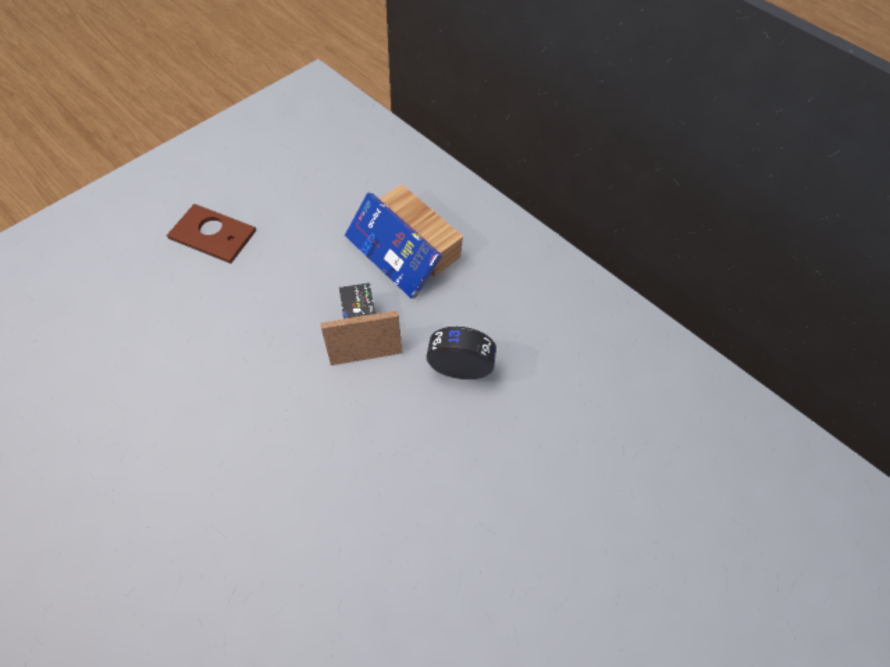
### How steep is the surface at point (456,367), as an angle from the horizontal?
around 90°

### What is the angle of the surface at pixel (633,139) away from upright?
around 0°

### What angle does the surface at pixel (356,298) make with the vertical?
around 90°

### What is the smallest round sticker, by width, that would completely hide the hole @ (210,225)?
around 3.4 centimetres

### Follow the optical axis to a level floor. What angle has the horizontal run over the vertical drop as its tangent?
around 28°

